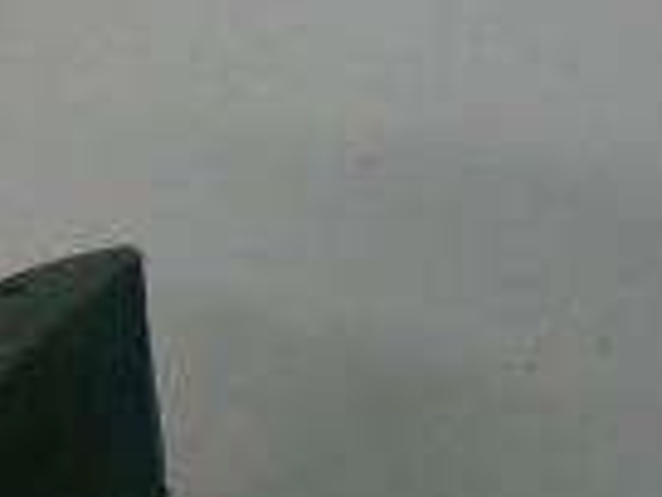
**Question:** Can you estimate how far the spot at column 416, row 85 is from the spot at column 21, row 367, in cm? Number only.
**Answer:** 7.2

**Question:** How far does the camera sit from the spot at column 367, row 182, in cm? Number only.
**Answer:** 12.8

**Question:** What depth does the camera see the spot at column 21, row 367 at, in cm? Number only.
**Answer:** 7.5

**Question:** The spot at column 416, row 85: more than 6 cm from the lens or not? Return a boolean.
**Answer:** true

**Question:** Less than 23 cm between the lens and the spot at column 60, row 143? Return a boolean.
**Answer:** true

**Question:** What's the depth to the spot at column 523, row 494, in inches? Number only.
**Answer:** 4.2

